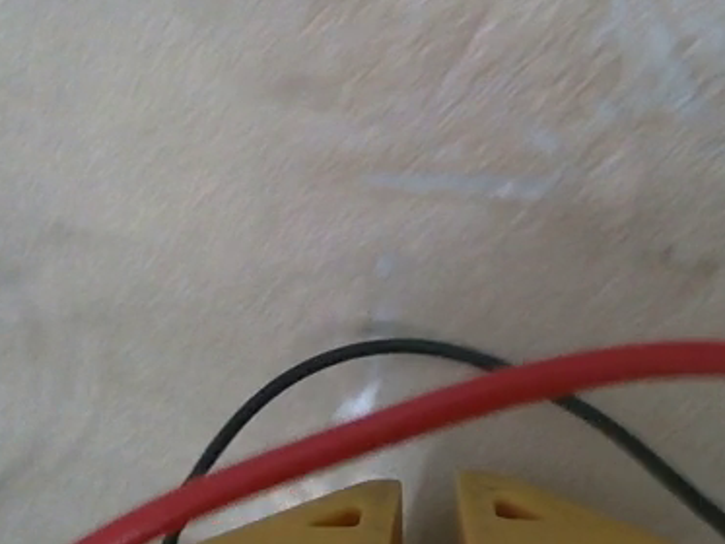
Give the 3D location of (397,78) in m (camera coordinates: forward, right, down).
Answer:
(0.096, 0.005, -0.024)

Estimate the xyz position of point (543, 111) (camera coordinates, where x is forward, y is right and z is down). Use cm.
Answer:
(8.8, 2.1, -1.9)

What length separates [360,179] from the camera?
0.10 m

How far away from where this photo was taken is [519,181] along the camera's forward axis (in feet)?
0.29

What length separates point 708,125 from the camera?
8.0cm

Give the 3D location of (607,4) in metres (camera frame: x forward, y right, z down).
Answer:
(0.084, 0.028, -0.030)

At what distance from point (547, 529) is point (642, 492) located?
17 mm

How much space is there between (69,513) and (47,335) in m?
0.03

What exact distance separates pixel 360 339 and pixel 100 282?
4.4 centimetres

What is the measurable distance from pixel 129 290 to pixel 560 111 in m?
0.07

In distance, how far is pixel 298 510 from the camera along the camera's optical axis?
0.08m

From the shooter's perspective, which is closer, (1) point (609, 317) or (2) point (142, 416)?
(1) point (609, 317)

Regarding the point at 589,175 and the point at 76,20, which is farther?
the point at 76,20

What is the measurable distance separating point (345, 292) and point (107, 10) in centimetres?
5.7

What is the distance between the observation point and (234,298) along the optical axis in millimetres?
109

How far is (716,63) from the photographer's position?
7.9cm

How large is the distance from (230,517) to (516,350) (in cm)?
4.9

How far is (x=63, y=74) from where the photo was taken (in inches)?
4.73

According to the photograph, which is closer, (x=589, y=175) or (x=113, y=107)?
(x=589, y=175)

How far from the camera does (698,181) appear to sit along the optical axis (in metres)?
0.08

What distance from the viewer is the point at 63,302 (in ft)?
0.41
